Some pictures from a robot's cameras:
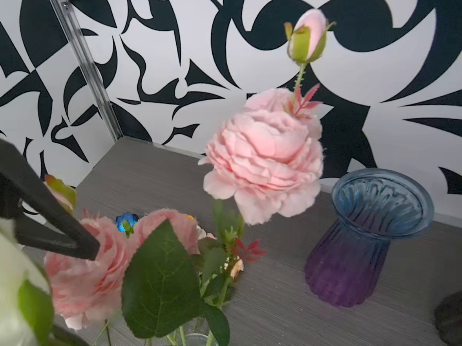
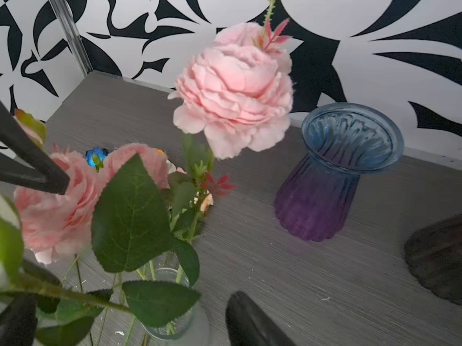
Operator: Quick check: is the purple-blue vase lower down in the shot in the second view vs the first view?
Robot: No
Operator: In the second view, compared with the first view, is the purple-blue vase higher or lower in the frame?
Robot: Higher
